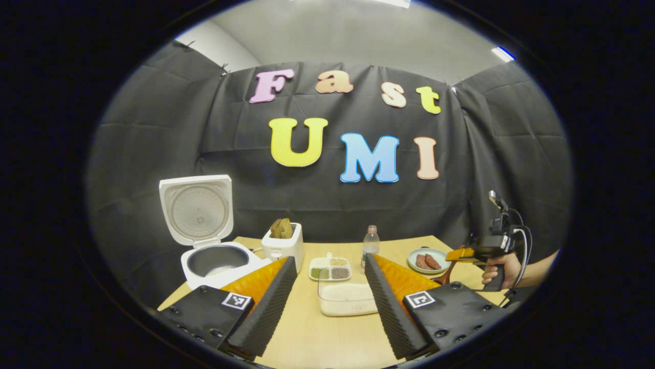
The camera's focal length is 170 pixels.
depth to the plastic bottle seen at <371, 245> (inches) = 22.5
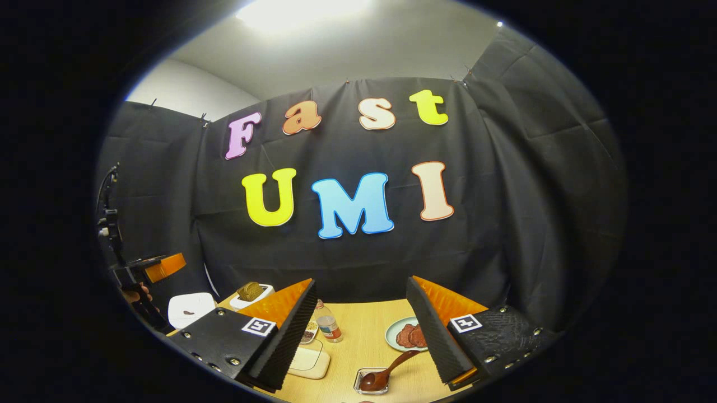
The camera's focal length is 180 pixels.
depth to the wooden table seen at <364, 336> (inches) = 18.0
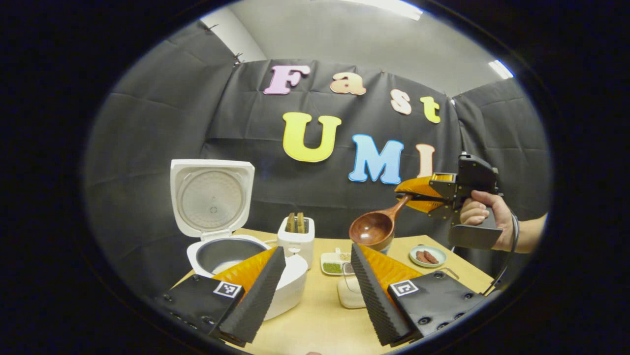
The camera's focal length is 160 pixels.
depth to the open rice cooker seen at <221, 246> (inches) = 15.8
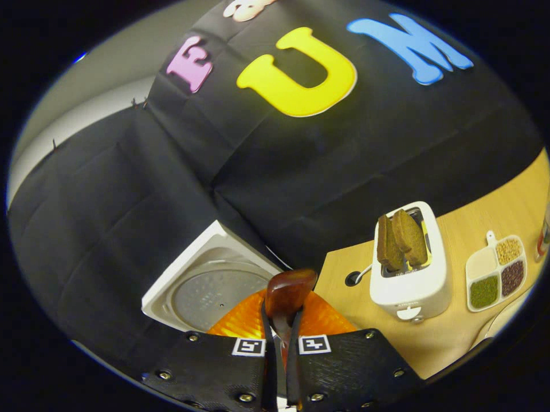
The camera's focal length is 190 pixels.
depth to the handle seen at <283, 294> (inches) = 3.6
